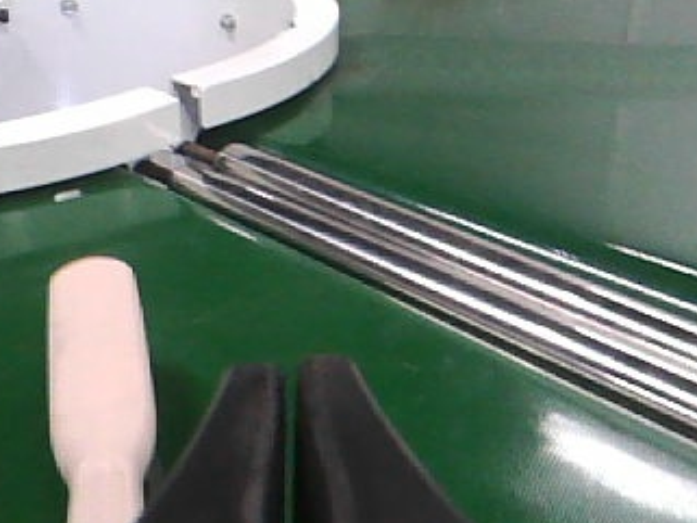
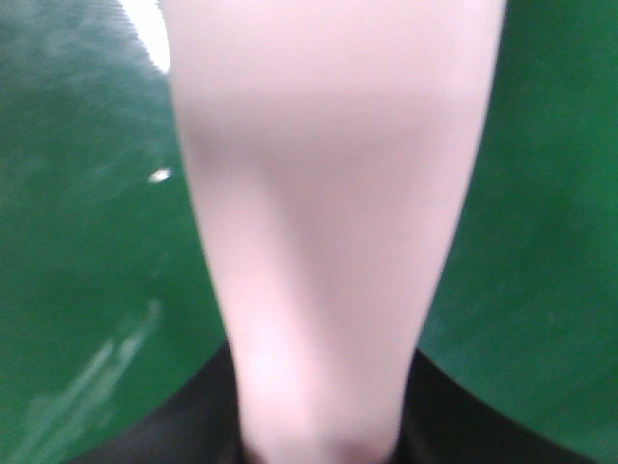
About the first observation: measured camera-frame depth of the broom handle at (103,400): 0.388m
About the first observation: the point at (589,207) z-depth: 0.677m
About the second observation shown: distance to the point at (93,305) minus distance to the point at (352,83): 0.101m
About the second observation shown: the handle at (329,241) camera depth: 0.074m
